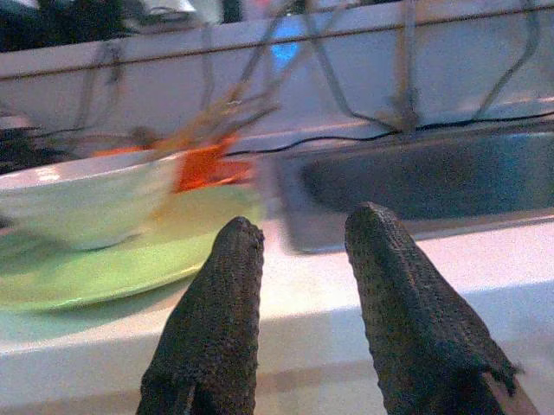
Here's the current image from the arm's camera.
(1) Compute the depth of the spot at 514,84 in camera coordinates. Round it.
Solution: Roughly 66 centimeters.
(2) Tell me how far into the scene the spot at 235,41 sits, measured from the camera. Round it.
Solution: Roughly 59 centimeters.
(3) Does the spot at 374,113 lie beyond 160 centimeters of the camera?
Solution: No.
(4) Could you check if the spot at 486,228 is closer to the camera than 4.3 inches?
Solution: No.
